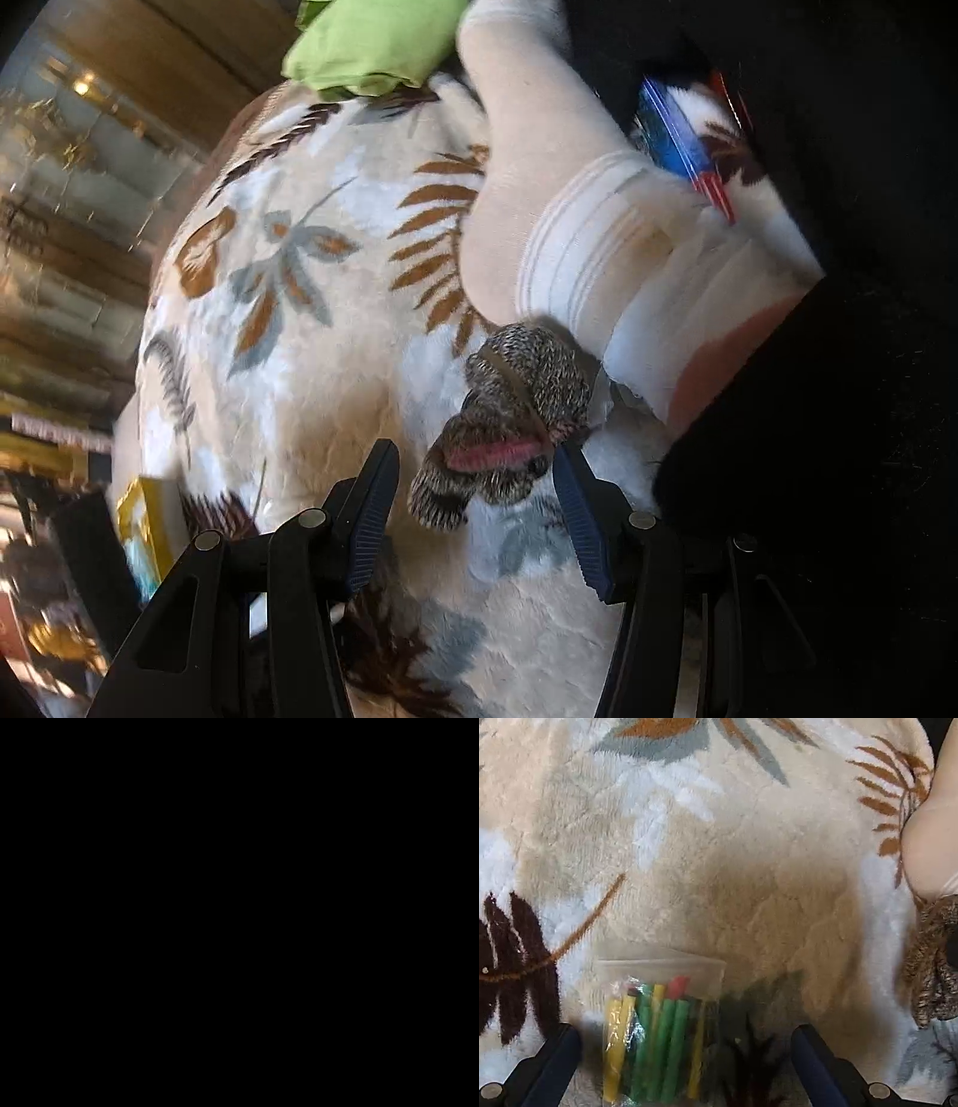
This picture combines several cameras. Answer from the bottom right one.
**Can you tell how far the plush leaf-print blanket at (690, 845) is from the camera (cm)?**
13.3 cm

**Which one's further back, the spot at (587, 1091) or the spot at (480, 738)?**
the spot at (480, 738)

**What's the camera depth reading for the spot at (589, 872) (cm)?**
11.9 cm

